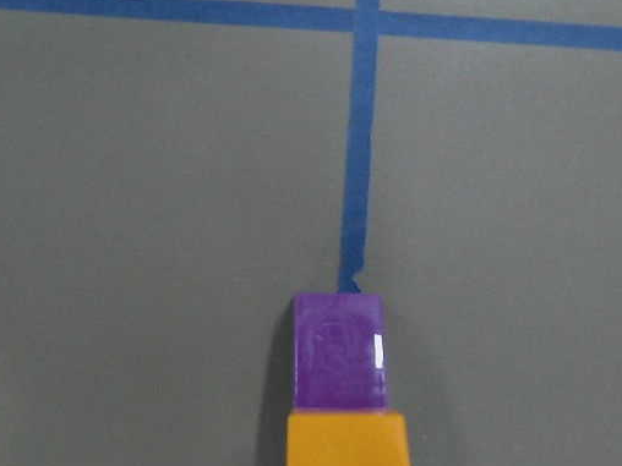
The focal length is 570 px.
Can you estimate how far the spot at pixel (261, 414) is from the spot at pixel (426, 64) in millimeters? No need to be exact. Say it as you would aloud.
One hundred fifty-three millimetres
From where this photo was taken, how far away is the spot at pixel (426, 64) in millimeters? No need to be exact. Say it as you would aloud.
Two hundred thirty-two millimetres
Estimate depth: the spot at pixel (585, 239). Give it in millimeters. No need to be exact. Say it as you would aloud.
Two hundred twenty-six millimetres
